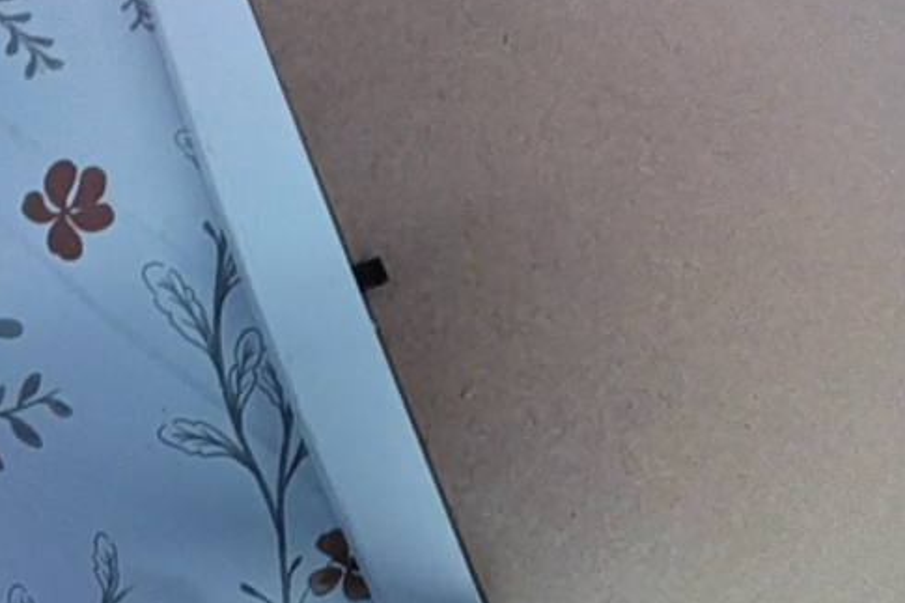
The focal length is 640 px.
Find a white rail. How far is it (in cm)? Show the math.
Pixel: (308, 329)
Edge pixels: (288, 377), (380, 341)
Size in the image = √((380 − 288)² + (377 − 341)²) = 99 px
Real size ≈ 1.5 cm
Distance from the camera = focal length × real size ÷ size in the image = 640 × 1.5 ÷ 99 = 9.7 cm
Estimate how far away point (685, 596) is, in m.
0.116
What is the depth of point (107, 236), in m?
0.099
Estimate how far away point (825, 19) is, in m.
0.138
